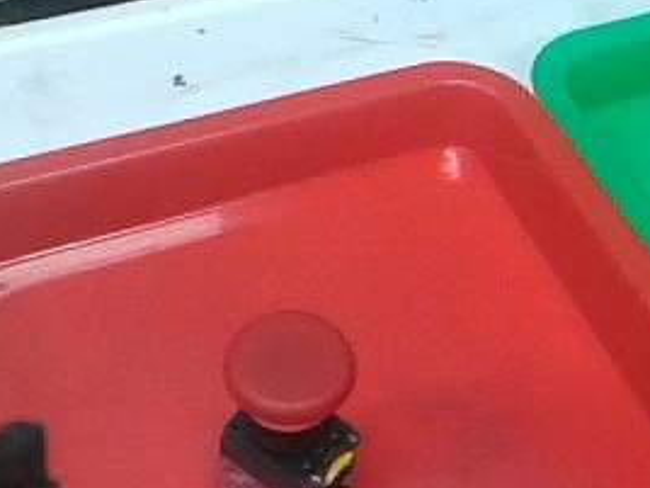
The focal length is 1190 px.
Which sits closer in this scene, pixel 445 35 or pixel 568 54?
pixel 568 54

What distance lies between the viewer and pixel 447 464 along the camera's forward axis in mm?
407

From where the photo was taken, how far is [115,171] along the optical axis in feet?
1.501

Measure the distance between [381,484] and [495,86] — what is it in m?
0.180

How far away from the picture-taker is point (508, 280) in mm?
461

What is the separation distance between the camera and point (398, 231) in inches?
18.72

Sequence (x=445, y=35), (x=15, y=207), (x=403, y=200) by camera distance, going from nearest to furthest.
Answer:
(x=15, y=207)
(x=403, y=200)
(x=445, y=35)

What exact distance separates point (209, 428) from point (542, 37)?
0.260m

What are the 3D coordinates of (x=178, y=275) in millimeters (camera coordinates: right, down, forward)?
(-56, 12, 458)

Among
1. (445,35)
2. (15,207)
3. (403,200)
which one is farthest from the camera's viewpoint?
(445,35)

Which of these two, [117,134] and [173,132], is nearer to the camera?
[173,132]

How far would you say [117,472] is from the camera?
0.401 metres

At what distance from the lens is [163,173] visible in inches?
18.31

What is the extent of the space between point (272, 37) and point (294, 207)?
10.9cm

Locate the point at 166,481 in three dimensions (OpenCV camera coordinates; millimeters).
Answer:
(-53, 79, 400)

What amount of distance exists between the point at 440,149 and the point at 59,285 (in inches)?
6.58

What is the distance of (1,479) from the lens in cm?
9.7

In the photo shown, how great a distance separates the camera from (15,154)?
0.499 metres

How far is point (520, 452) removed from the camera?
1.346ft

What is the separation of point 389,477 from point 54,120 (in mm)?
220

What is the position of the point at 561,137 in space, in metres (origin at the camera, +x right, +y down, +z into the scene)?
(0.095, -0.043, 0.474)

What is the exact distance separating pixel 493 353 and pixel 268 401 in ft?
0.430

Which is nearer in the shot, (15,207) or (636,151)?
(15,207)
